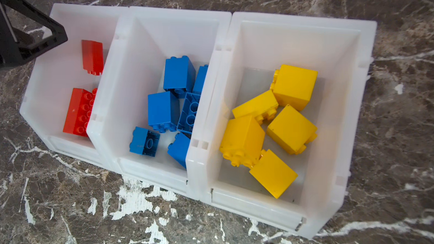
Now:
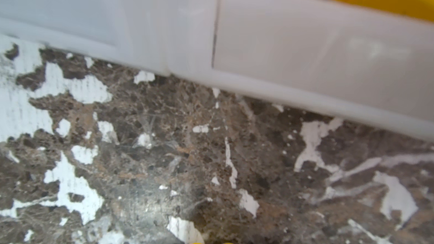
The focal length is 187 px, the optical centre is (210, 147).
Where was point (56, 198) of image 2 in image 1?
[148, 240]
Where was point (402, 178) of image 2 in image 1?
[292, 242]
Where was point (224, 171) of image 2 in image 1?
[219, 233]
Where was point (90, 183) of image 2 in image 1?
[164, 234]
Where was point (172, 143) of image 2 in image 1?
[199, 219]
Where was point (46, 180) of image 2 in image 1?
[145, 231]
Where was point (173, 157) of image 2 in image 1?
[199, 225]
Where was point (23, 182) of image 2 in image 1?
[136, 232]
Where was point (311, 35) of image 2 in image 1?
[233, 200]
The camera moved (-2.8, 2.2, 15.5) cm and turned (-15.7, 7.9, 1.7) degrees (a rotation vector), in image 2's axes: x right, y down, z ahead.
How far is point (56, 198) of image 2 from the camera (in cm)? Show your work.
Same point in image 1: (148, 240)
Lens distortion: small, but non-square pixels can throw off triangulation
Estimated depth ≈ 11.0 cm
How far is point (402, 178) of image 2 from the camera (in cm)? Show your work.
Same point in image 1: (292, 242)
Lens distortion: small, but non-square pixels can throw off triangulation
Estimated depth ≈ 8.9 cm
